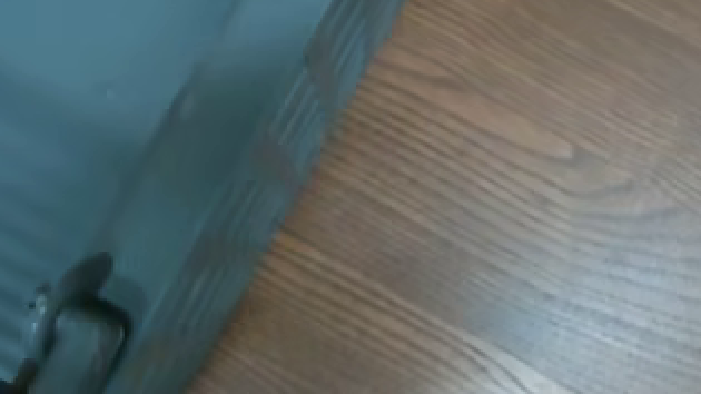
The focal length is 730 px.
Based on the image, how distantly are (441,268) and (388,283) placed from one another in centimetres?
3.1

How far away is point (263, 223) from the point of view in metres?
0.340

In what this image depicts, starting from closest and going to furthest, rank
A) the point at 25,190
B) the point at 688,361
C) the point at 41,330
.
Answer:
the point at 41,330, the point at 688,361, the point at 25,190

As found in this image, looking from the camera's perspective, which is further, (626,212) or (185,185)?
(626,212)

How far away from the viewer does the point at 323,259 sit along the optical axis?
411 mm

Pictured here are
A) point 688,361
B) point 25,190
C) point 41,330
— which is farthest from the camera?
point 25,190

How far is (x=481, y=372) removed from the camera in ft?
1.293

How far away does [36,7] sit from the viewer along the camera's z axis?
1.434 ft

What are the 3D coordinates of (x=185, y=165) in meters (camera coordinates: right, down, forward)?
(-0.049, -0.009, 0.230)

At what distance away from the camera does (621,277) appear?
39.3 centimetres

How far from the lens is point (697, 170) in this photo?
1.300 feet

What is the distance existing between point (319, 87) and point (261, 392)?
19.1 cm

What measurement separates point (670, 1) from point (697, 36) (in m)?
0.027

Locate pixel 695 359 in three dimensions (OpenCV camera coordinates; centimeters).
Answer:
(19.6, 9.2, 38.3)

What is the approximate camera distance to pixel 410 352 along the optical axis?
400mm

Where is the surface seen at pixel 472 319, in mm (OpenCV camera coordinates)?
(69, 69, 398)

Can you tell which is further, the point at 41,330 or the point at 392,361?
the point at 392,361

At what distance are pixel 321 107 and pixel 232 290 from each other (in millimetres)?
102

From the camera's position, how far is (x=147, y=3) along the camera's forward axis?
0.432 m

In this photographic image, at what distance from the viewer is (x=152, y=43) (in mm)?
429

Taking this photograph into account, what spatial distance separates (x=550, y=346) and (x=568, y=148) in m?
0.114

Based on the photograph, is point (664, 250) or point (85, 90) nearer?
point (664, 250)

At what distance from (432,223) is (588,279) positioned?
0.309 feet
